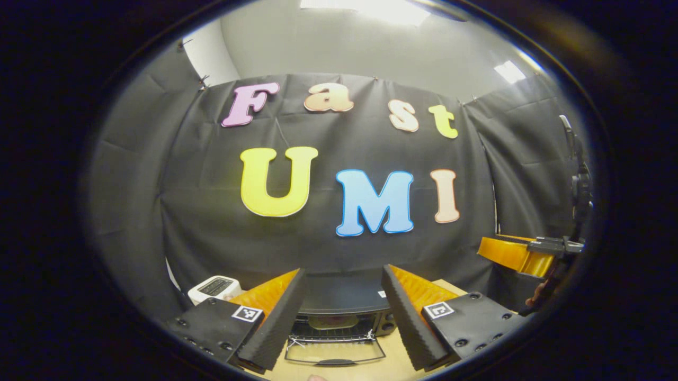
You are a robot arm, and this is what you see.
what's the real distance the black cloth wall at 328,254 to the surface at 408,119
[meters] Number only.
0.879
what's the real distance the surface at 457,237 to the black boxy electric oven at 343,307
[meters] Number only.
0.783
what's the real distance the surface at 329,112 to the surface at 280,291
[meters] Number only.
0.847
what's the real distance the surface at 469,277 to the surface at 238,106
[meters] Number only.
1.856
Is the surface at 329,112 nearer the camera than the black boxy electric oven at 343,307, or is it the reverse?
black boxy electric oven at 343,307
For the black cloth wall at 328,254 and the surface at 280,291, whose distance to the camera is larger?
black cloth wall at 328,254
